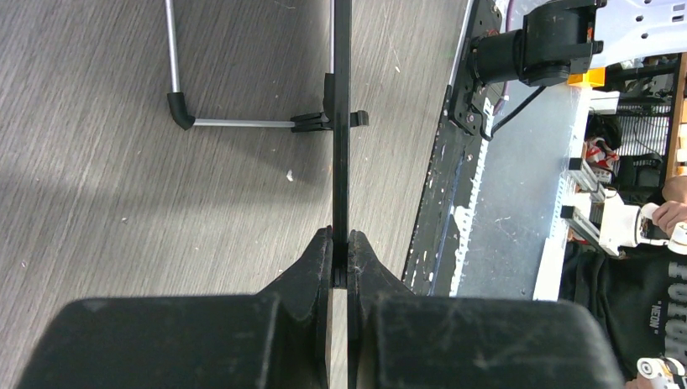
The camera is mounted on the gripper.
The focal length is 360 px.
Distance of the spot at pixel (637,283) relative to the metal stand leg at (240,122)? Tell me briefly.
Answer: About 133.1 cm, straight-line.
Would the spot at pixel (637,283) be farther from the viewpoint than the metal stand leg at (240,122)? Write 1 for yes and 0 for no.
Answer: 1
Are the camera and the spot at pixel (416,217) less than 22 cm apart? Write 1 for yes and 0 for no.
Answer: 0
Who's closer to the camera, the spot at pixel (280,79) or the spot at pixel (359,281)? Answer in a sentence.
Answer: The spot at pixel (359,281) is closer.
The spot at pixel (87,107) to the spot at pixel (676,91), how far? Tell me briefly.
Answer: Roughly 313.0 cm in a straight line.
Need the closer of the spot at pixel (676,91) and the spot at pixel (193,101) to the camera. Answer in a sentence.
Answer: The spot at pixel (193,101) is in front.
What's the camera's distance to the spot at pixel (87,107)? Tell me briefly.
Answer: Roughly 21.6 cm from the viewpoint.
